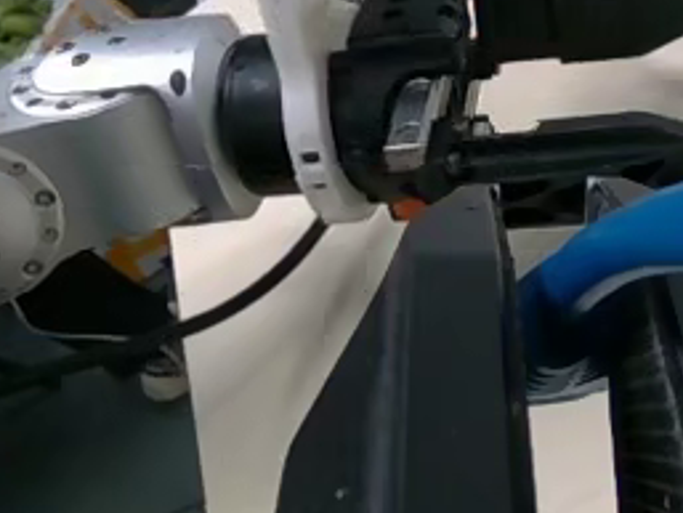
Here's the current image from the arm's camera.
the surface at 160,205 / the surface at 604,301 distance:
23.1 centimeters
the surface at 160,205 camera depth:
29.7 centimeters
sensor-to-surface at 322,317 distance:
35.9 centimeters
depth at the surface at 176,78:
28.4 centimeters
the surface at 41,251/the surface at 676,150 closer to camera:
The surface at 676,150
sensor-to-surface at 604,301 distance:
7.8 centimeters
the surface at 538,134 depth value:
25.8 centimeters
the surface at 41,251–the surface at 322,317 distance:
10.3 centimeters
